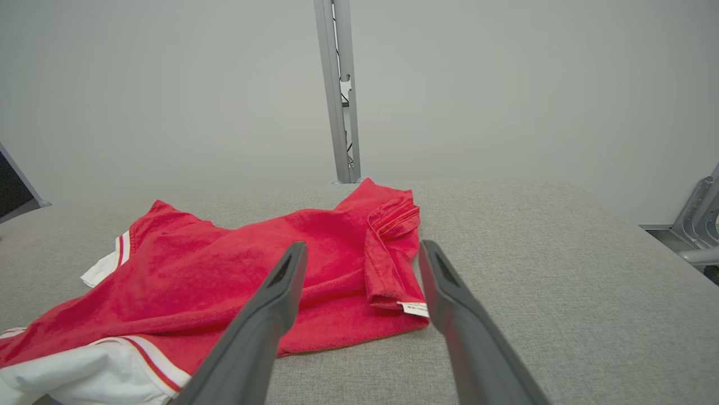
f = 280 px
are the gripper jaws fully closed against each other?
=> No, there's a clear gap between the two jaws.
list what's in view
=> A red garment with white trim and a small white tag on a grey surface, two dark gripper fingers, a metal post against a pale wall, and partly visible metal items at the left and right edges.
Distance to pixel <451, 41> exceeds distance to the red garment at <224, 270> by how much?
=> 33.0 centimetres
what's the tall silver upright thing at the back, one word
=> Post
